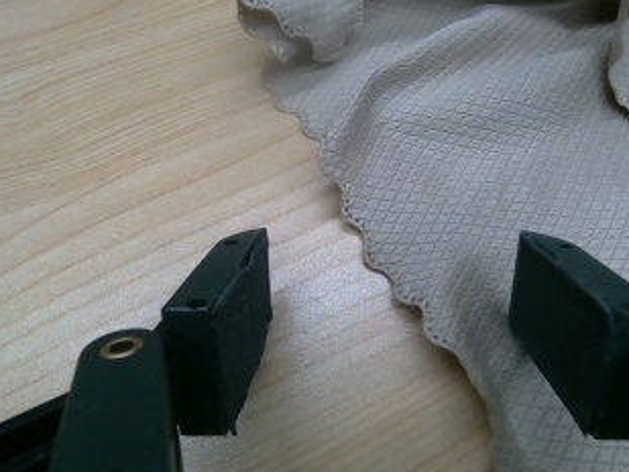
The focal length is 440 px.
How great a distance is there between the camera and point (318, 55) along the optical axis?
0.149 metres

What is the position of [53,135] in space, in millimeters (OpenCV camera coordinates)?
(-81, -32, 144)

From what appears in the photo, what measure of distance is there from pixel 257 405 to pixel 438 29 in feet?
0.449

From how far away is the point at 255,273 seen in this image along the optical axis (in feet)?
0.282

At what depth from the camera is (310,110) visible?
0.143 metres

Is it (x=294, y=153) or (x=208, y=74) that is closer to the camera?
(x=294, y=153)

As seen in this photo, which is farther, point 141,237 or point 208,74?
point 208,74

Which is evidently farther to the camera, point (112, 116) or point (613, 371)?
point (112, 116)

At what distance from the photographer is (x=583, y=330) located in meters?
0.065

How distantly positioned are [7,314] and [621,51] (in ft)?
0.639

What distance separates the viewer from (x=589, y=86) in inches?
5.49

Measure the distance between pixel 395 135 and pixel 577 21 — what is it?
10.0 cm

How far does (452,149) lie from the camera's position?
0.117m

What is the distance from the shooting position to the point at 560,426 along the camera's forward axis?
0.078m

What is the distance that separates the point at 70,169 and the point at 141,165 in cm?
2.1

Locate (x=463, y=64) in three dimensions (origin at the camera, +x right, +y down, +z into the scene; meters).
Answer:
(0.049, -0.057, 0.143)

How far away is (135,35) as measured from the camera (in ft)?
0.553
